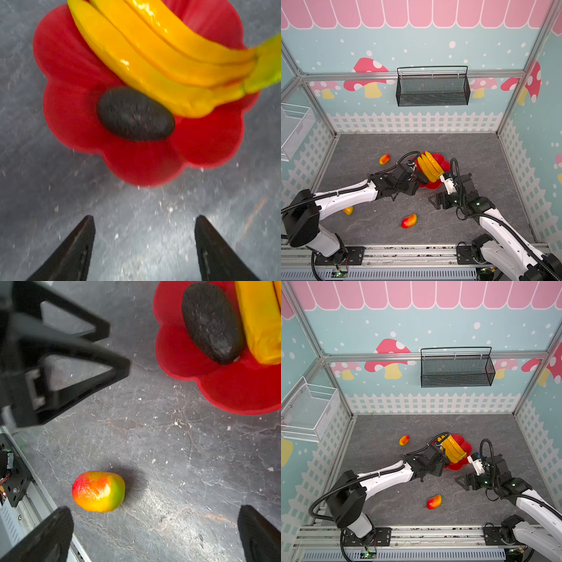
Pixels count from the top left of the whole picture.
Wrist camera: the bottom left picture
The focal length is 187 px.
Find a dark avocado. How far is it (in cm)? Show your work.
Location: (211, 321)
Endpoints: (188, 286), (237, 360)
Span in the image = √((237 - 188)² + (360 - 286)²) = 89 px
Physical span ≈ 9.3 cm
Depth = focal length · physical span / span in the image = 187 · 9.3 / 89 = 19.5 cm
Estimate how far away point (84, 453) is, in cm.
31.9
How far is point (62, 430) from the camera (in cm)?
36.5
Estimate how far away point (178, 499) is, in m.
0.22
